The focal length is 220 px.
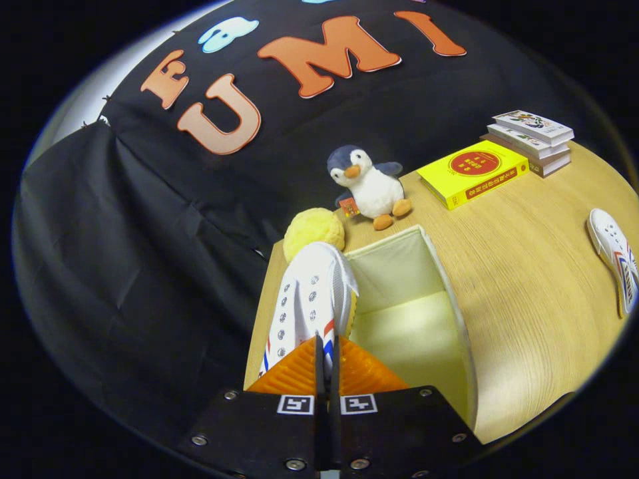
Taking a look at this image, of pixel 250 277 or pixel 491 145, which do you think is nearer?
pixel 491 145

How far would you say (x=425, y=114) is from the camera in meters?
0.526

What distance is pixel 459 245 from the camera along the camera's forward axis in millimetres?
348

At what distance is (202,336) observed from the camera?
2.308 feet

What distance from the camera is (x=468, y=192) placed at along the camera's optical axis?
0.387 meters

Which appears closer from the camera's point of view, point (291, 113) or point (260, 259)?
point (291, 113)

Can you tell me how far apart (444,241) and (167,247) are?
0.938 m

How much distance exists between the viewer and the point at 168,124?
1.910ft

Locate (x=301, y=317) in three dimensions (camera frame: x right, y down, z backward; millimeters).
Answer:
(-15, 69, -159)

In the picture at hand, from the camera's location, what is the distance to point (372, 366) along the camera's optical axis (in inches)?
3.73

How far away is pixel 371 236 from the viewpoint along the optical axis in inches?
20.42

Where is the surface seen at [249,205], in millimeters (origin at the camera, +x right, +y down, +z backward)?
(-300, -171, -902)

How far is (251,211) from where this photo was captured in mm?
932

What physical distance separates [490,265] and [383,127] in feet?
1.823

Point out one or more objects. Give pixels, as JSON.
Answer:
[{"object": "white shoe", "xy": [309, 299]}, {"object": "tabletop", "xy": [526, 266]}, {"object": "storage box", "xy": [454, 313]}]

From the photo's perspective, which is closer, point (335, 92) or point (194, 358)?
point (335, 92)

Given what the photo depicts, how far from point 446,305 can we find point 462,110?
27.62 inches

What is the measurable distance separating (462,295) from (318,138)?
2.108 ft
